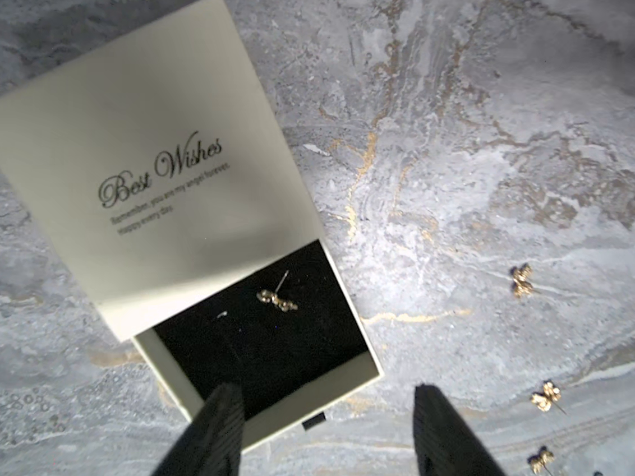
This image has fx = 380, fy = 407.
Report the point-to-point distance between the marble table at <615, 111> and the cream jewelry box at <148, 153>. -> 207 millimetres
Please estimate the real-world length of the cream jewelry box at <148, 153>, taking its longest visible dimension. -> 145 millimetres
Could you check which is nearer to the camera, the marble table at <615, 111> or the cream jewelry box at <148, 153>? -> the cream jewelry box
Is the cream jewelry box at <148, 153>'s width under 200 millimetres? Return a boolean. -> true
